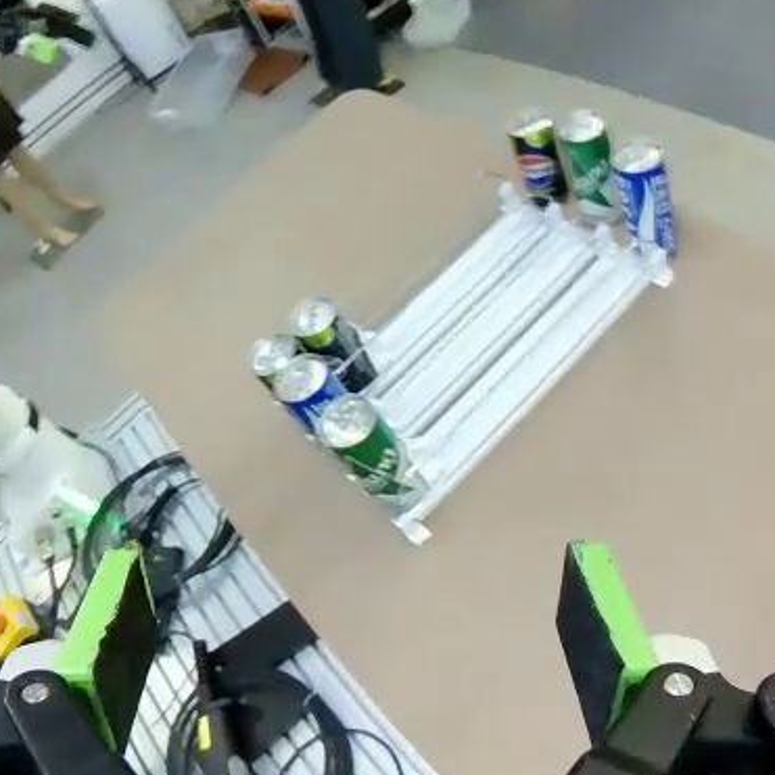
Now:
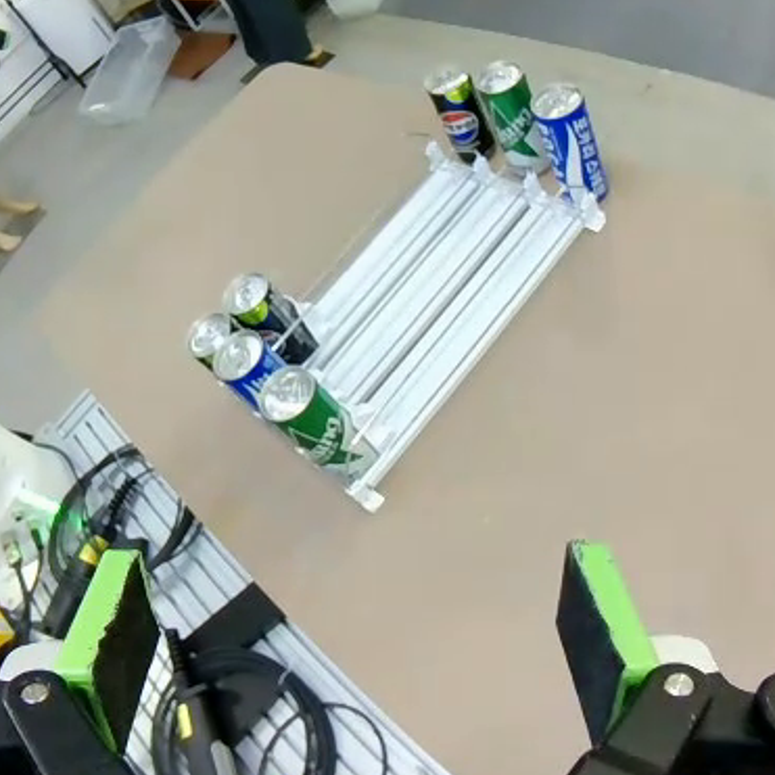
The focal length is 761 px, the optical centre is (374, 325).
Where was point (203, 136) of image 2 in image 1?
[277, 155]
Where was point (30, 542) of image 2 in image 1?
[65, 539]
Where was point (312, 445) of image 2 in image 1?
[365, 474]
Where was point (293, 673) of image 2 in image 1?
[318, 696]
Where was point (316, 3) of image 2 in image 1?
[391, 30]
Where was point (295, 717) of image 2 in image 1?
[315, 739]
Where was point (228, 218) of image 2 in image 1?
[297, 239]
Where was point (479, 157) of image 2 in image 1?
[552, 203]
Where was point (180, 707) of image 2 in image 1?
[201, 718]
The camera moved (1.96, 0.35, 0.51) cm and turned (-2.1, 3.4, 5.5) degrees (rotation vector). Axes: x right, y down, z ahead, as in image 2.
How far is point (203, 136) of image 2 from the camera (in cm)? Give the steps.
Same point in image 1: (277, 155)
Lens distortion: small
With the camera's turn undone = (277, 155) rotated by (2.1, -3.4, -5.5) degrees = (212, 136)
Parallax in x = 212 - 203 = 9 px, too small to triangulate
Depth by eye ~ 119.9 cm
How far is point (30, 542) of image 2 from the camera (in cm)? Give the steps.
Same point in image 1: (65, 539)
Lens distortion: too large to triangulate
Depth by eye ~ 98.6 cm
